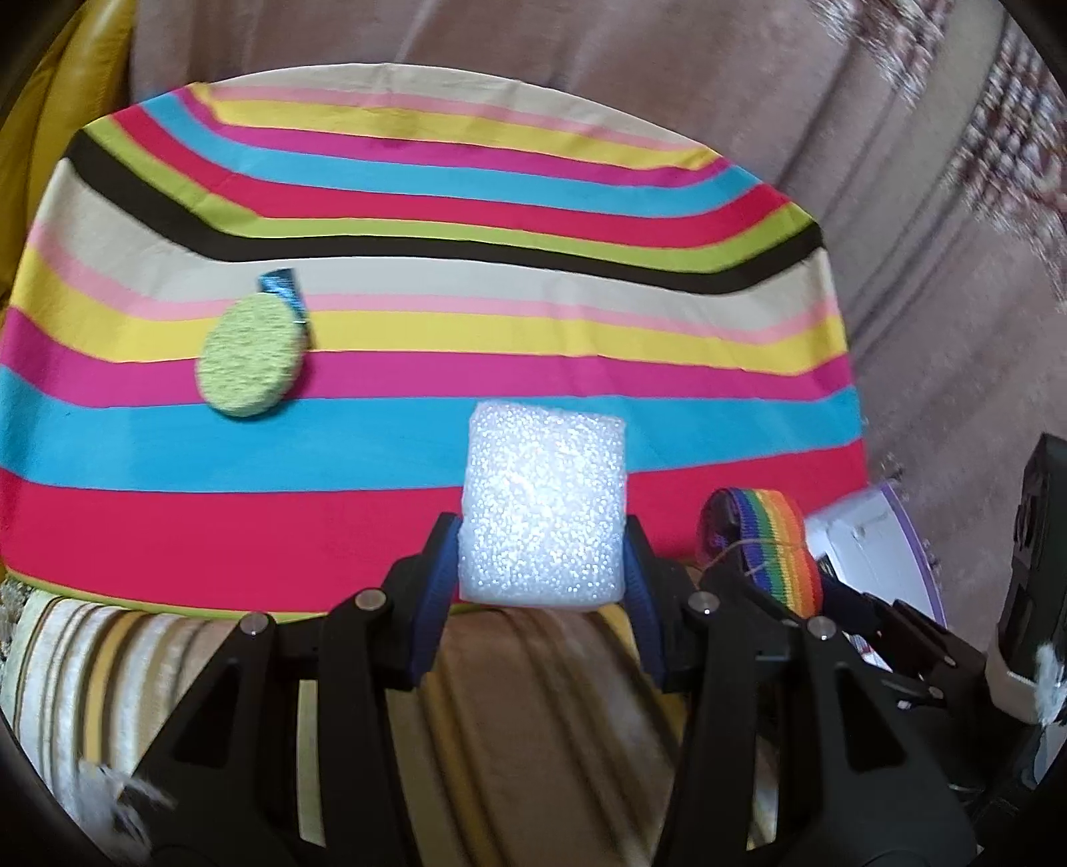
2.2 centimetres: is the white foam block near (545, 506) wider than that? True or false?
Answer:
true
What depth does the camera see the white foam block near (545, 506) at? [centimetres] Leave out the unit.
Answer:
10.9
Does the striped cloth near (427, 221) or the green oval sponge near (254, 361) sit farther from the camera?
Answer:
striped cloth
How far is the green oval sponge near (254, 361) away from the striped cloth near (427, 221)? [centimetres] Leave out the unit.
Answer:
27.7
